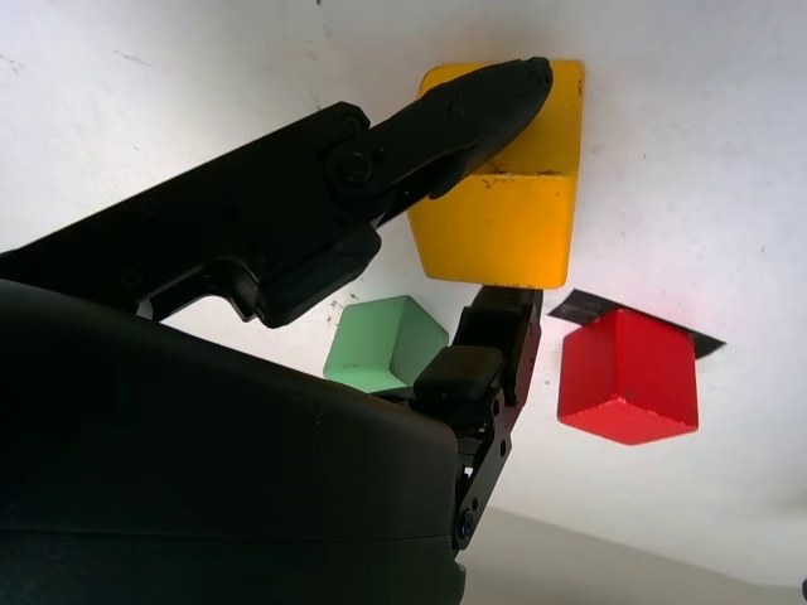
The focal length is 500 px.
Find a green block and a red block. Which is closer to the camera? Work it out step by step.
Green block: pixel (387, 339), depth ≈ 26.5 cm
Red block: pixel (628, 391), depth ≈ 22.0 cm
Compare the depths: 22.0 < 26.5
Closer: red block
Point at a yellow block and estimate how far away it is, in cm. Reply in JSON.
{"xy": [499, 232], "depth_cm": 13.5}
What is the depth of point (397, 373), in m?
0.257
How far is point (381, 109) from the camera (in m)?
0.173
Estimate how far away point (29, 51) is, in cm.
18.7
